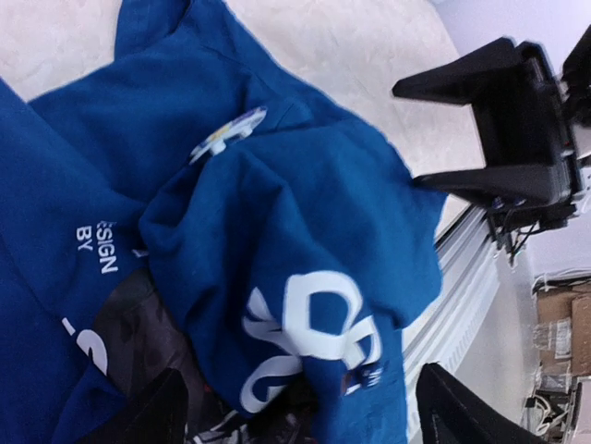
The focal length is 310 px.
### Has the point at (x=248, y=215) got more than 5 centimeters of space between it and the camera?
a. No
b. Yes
b

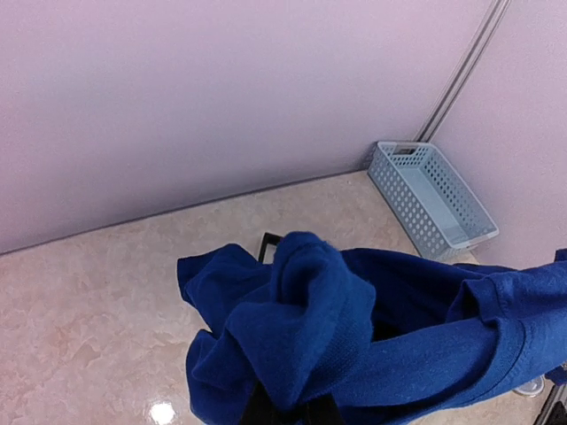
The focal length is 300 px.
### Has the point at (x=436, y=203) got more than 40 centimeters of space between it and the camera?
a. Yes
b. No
a

